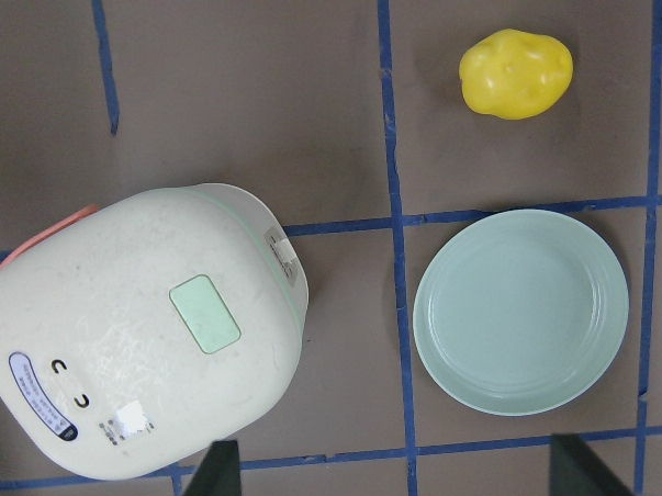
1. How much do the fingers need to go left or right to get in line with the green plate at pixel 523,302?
15.1cm to the right
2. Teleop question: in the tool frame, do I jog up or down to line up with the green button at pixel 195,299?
up
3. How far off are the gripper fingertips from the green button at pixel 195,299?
17.7cm
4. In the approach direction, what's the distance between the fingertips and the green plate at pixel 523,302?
33.2cm
